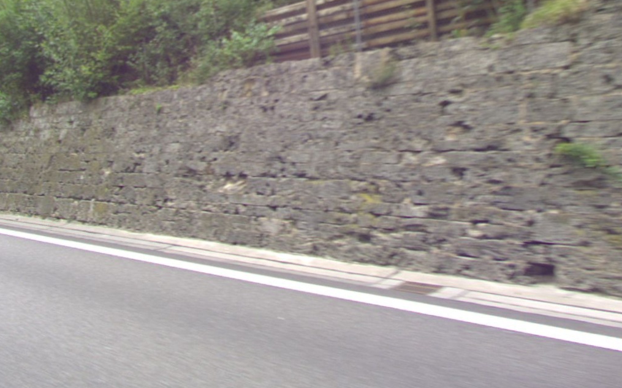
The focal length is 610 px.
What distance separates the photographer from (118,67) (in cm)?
1261

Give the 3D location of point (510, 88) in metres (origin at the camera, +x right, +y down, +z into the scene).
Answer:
(2.23, -1.15, 6.79)

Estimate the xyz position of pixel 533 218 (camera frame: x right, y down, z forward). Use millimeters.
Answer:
(2289, 237, 6378)

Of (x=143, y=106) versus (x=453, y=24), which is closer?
(x=453, y=24)

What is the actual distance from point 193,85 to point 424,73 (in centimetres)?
480

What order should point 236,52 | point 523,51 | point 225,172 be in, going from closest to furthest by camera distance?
point 523,51 < point 225,172 < point 236,52

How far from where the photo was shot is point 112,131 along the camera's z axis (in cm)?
1218

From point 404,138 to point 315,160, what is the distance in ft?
4.58

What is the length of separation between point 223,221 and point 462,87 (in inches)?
165

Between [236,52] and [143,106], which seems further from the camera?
[143,106]

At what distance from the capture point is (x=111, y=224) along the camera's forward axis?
37.6ft

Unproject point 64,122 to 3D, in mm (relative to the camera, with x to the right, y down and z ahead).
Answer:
(-5568, -1574, 13654)

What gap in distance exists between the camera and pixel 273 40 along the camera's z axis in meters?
9.59

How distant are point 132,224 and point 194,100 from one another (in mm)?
2477

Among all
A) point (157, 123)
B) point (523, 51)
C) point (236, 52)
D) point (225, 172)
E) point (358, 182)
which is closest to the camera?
point (523, 51)

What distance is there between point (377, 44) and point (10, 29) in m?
10.1

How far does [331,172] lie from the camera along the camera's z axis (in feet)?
26.9

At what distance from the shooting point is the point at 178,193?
10268 mm

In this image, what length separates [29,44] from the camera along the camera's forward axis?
47.2 feet

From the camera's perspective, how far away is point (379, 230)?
7.53 meters

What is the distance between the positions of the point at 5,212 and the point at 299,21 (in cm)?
906

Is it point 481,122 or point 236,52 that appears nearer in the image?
point 481,122

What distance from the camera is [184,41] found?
11.9 metres
